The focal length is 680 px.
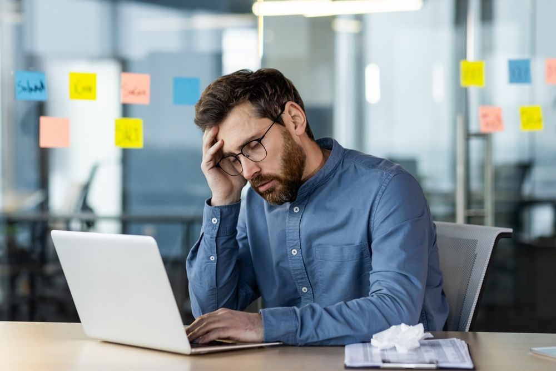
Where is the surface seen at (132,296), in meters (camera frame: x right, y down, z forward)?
(-0.26, 0.20, 1.22)

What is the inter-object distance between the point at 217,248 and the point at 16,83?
7.03ft

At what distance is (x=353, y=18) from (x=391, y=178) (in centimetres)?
201

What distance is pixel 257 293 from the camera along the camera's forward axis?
1820 millimetres

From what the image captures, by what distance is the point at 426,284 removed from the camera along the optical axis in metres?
1.60

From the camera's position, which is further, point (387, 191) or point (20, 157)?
point (20, 157)

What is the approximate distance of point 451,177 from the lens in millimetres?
3471

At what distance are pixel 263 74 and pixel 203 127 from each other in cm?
20

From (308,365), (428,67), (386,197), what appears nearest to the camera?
(308,365)

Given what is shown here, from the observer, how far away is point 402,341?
1.19 m

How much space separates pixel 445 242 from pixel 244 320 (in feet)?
2.30

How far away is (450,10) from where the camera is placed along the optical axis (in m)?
3.43

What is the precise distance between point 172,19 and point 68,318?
5.39 feet

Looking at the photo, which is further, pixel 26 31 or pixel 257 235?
pixel 26 31

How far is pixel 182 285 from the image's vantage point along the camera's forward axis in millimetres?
3510

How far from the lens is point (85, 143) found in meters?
3.47

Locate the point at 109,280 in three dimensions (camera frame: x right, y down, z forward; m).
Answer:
(-0.31, 0.17, 1.25)

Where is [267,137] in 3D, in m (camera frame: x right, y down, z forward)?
(-0.02, -0.12, 1.64)

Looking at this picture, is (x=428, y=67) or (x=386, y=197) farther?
(x=428, y=67)

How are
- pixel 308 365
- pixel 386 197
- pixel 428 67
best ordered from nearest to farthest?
pixel 308 365
pixel 386 197
pixel 428 67

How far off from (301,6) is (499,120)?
1.15m

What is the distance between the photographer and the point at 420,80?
3.43 metres

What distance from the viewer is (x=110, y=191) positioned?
3.50 m
